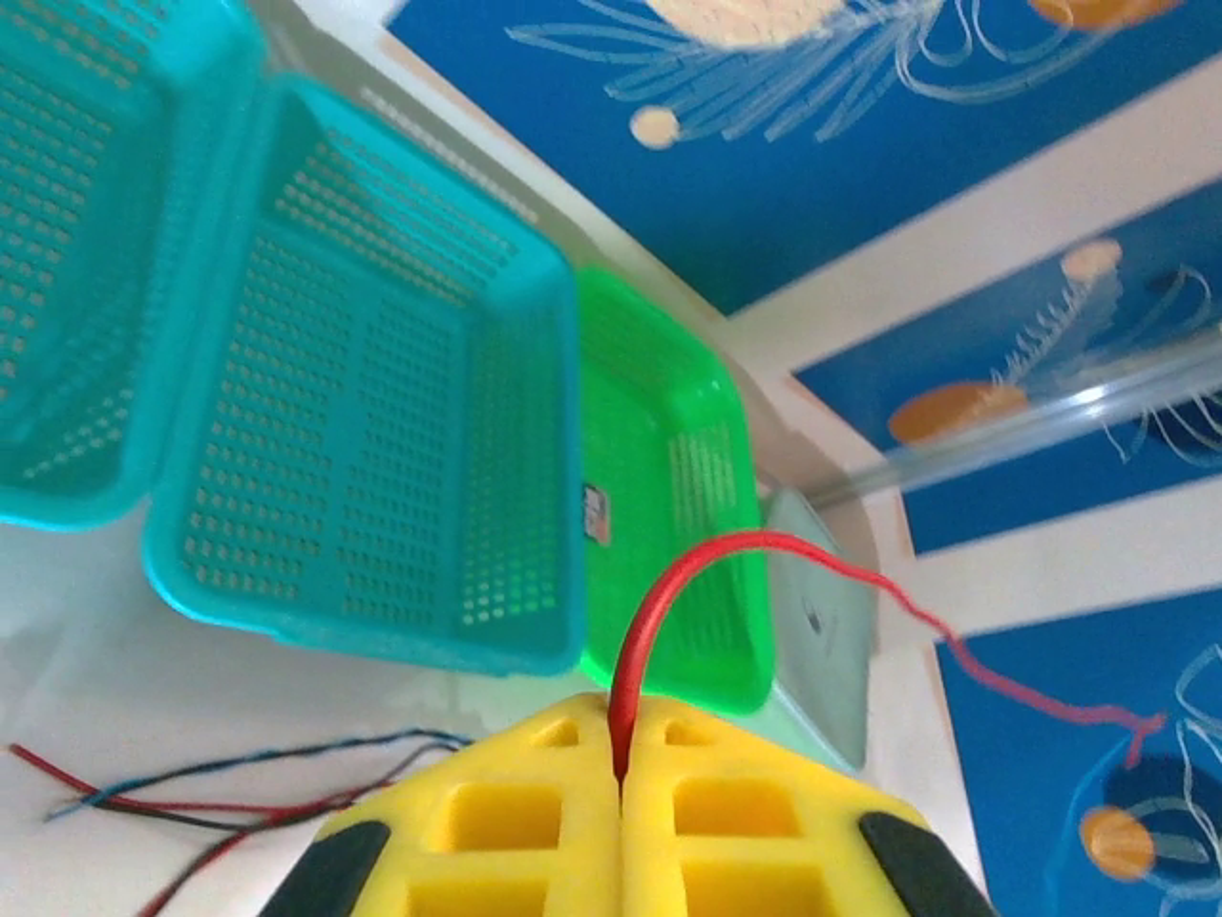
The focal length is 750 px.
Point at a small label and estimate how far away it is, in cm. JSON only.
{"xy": [600, 505], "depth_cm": 70.7}
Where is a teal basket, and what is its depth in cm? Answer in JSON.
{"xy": [340, 400], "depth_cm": 52.7}
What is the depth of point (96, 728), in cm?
35.9
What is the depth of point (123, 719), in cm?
36.9
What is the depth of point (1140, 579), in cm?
80.3
